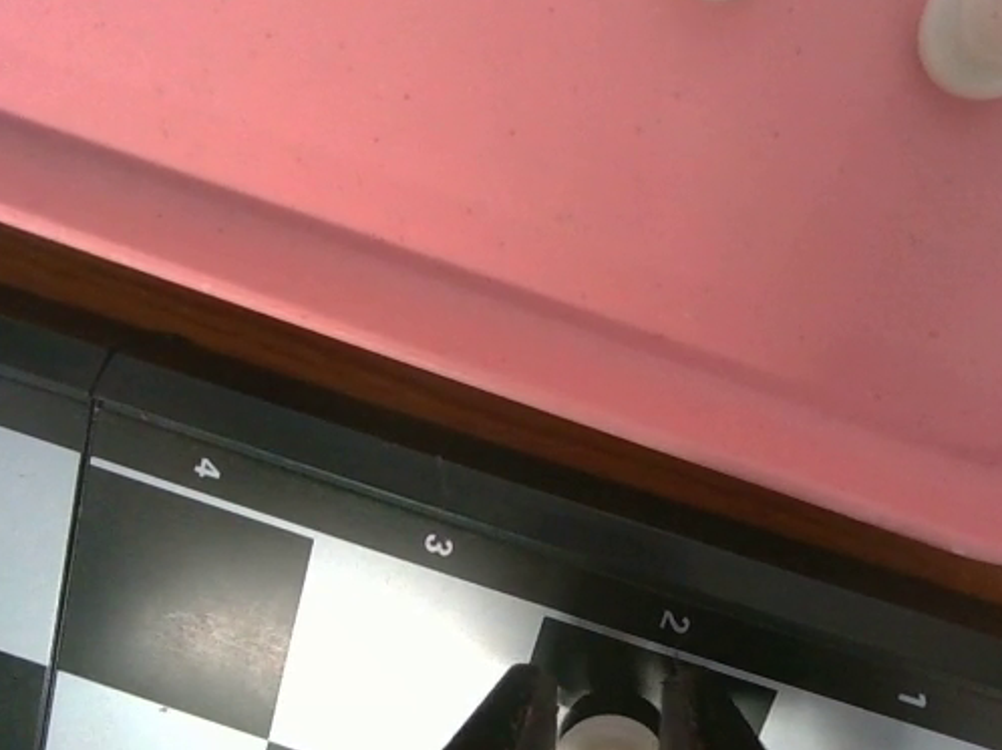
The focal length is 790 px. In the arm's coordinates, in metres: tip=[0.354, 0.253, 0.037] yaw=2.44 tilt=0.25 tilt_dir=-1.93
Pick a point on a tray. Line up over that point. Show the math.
Tray: pixel (711, 232)
Going straight down, the gripper lands at: (620, 679)
Gap right in the image ≈ 0.010 m
Gap up in the image ≈ 0.057 m
Image right, in the arm's axes = (cos(yaw), sin(yaw)) = (cos(2.44), sin(2.44)) = (-0.764, 0.645)
Image up, in the arm's axes = (-sin(yaw), cos(yaw)) = (-0.645, -0.764)
Move = gap right · image right + gap up · image up = 0.010 · (-0.764, 0.645) + 0.057 · (-0.645, -0.764) = (-0.044, -0.037) m
Target = tip + move = (0.354, 0.253) + (-0.044, -0.037) = (0.310, 0.216) m
Distance to move = √((-0.044)² + (-0.037)²) = 0.057 m
Lined up before moving (within 0.02 m)? 0.057 ≥ 0.02, so no
